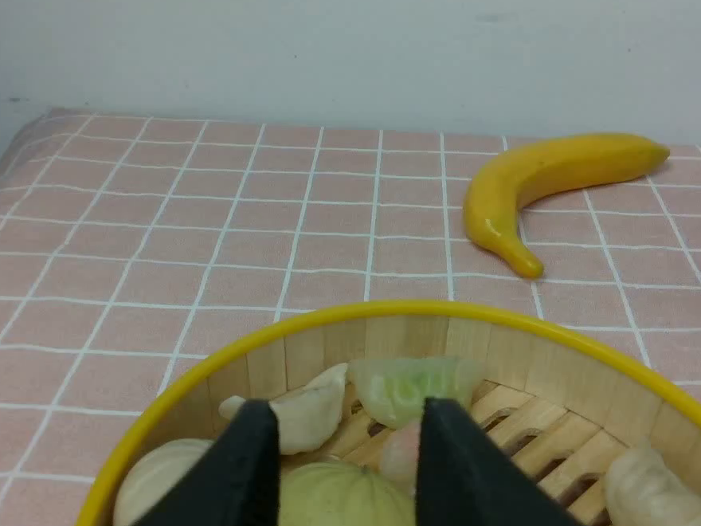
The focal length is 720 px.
1. Find the depth of the spot at pixel 128,361. Use a full sentence.
The estimated depth of the spot at pixel 128,361 from the camera is 34.3 centimeters.
2. At what distance from the camera does the spot at pixel 574,0 appear? Use a full sentence.
The camera sees the spot at pixel 574,0 at a depth of 49.2 centimeters.
3. Depth reading at the spot at pixel 666,524? Use a full sentence.
The range from the camera to the spot at pixel 666,524 is 24.2 centimeters.
4. Give me the depth of the spot at pixel 93,17. Use a full sentence.
Measured from the camera, the spot at pixel 93,17 is 52.4 centimeters away.
5. What's the distance from my viewpoint to the spot at pixel 660,450? Use a full sentence.
The spot at pixel 660,450 appears at a camera distance of 28.0 centimeters.
6. How far away does the spot at pixel 628,68 sit from the point where this was shot? Use a full sentence.
The estimated depth of the spot at pixel 628,68 from the camera is 51.8 centimeters.
7. Find the distance between the spot at pixel 230,14 and the camera. Use a full sentence.
From where the picture was taken, the spot at pixel 230,14 is about 51.6 centimeters away.
